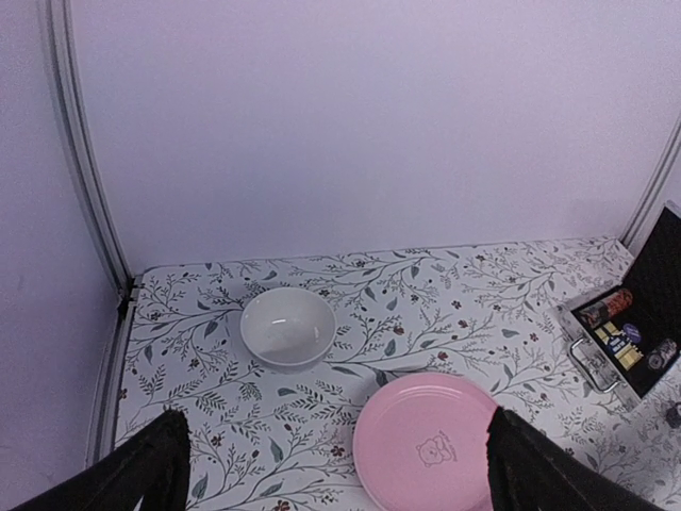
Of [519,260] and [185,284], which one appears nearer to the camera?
[185,284]

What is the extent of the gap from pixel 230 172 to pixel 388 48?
0.271m

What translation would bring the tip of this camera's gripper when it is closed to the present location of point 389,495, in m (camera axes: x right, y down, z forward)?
(0.056, 0.208, 0.229)

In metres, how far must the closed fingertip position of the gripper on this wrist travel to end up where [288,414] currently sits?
0.339

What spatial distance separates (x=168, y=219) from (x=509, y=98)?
1.814 feet

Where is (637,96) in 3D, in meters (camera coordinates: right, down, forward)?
(0.604, -0.310, 0.508)

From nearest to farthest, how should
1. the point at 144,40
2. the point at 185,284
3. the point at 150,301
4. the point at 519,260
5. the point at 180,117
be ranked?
the point at 144,40 → the point at 180,117 → the point at 150,301 → the point at 185,284 → the point at 519,260

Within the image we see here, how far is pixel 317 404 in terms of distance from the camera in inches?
16.21

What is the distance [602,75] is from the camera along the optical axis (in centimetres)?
47.1

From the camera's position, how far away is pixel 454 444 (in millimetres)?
374

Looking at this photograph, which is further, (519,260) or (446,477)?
(519,260)

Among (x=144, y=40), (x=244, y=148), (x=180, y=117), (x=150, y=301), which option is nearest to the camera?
(x=144, y=40)

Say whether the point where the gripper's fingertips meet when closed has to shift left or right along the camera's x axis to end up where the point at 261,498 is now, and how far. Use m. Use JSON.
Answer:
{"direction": "left", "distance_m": 0.080}

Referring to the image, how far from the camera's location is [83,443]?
1.131 ft

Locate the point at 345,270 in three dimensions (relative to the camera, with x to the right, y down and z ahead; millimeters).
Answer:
(13, 33, 596)

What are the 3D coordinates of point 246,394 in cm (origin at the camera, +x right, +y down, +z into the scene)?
(-11.1, 17.5, 41.0)

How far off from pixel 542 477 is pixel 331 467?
34.9 centimetres

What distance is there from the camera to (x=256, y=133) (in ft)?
1.492

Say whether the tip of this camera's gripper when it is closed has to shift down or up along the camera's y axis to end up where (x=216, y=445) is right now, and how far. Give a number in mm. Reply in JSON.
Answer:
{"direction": "down", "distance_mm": 168}

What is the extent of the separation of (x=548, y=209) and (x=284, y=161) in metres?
0.539

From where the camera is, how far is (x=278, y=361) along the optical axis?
1.395 feet

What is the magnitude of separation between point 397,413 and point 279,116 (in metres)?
0.399

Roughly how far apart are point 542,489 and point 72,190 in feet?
1.793

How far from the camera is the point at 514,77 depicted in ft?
1.511

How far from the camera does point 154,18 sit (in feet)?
1.065

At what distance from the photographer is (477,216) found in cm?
63.2

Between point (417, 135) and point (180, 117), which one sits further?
point (417, 135)
